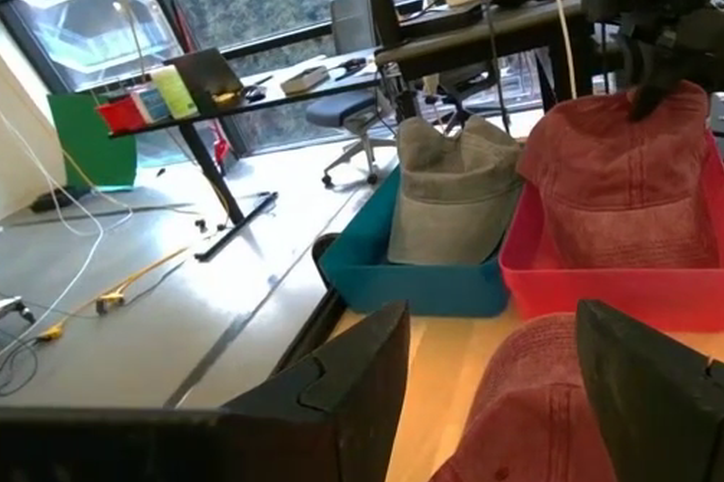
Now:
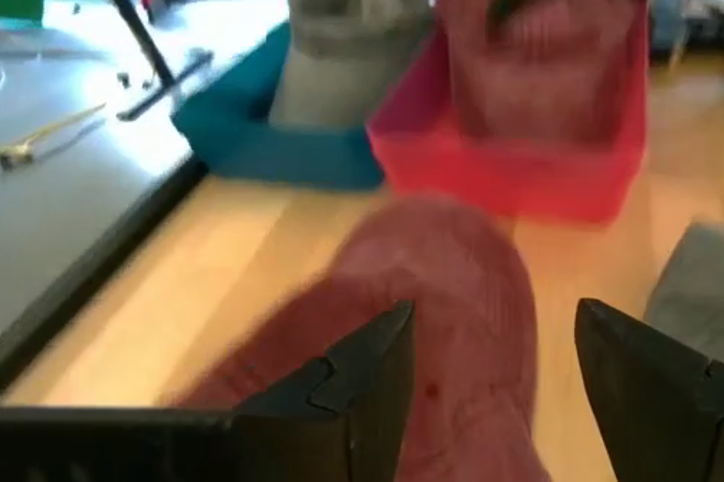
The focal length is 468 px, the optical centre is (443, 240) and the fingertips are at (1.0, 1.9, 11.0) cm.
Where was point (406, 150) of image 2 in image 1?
[532, 277]
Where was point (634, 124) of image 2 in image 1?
out of view
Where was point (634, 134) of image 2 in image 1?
out of view
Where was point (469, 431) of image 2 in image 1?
out of view
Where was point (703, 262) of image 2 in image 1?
out of view
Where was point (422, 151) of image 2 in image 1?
[547, 277]
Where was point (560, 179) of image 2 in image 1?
[678, 294]
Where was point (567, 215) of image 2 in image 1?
[690, 326]
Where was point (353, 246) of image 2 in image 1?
[507, 365]
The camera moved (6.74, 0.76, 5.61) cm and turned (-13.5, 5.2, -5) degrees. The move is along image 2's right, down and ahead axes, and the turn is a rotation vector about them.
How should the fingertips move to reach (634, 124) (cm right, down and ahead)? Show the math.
Match in image 1: out of view, so can't triangulate
Depth by eye ≈ 30.8 cm
Right of the camera = (x - centre x) · depth / focal length = (634 - 443) · 30.8 / 468 = 12.6 cm
Down from the camera = (y - centre y) · depth / focal length = (124 - 240) · 30.8 / 468 = -7.6 cm
From the fingertips = (right, down, depth) - fingertips = (12.6, -7.6, 30.8) - (1.0, 1.9, 11.0) = (11.6, -9.5, 19.8) cm
Would closing now pinch that exact spot? no
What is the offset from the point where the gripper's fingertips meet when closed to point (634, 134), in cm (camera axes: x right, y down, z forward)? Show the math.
Match in image 1: out of view, so can't triangulate
Depth by eye ≈ 30.0 cm
Right of the camera = (x - centre x) · depth / focal length = (634 - 443) · 30.0 / 468 = 12.2 cm
Down from the camera = (y - centre y) · depth / focal length = (134 - 240) · 30.0 / 468 = -6.8 cm
From the fingertips = (right, down, depth) - fingertips = (12.2, -6.8, 30.0) - (1.0, 1.9, 11.0) = (11.2, -8.7, 19.0) cm
Would closing now pinch that exact spot? no
